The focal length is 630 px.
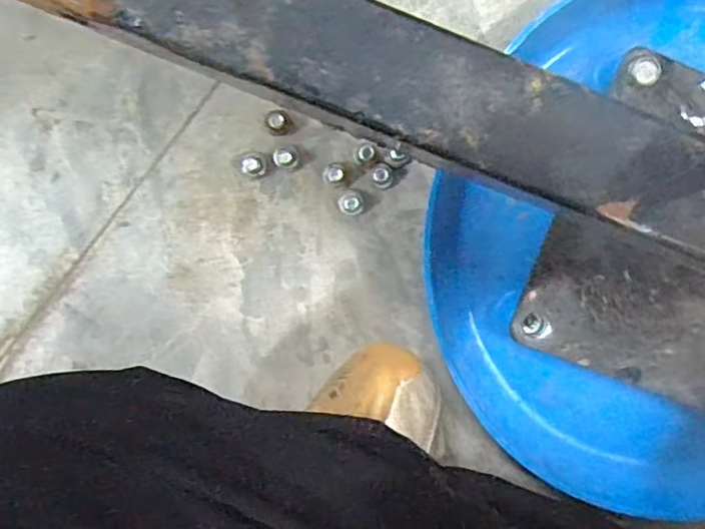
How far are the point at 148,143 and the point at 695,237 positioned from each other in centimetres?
27.1

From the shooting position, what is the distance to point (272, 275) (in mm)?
354

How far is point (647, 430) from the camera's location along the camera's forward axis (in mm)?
359

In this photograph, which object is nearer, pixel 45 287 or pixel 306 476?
pixel 306 476

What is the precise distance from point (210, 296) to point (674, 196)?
0.787ft

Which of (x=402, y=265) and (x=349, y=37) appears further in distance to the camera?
(x=402, y=265)

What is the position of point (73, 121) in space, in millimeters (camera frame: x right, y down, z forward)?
(-153, -79, 344)

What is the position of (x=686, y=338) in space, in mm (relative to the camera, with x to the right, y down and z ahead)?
(174, 38, 326)

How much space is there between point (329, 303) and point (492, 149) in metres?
0.167

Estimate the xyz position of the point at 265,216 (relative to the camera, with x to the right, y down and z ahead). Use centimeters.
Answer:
(-4.9, -2.7, 35.1)

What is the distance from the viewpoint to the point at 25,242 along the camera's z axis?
352 millimetres

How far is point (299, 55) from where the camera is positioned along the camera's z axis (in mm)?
209

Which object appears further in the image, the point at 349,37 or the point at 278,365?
the point at 278,365

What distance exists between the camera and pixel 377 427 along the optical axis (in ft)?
0.886

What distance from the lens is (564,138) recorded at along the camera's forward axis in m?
0.214

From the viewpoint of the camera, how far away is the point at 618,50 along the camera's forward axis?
1.104 ft

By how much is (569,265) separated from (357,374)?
0.128 m

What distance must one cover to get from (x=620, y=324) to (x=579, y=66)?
0.457 ft

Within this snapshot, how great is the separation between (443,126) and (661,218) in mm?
83

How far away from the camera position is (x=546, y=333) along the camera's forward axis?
1.094 feet

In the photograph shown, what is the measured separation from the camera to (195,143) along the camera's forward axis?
0.348 m
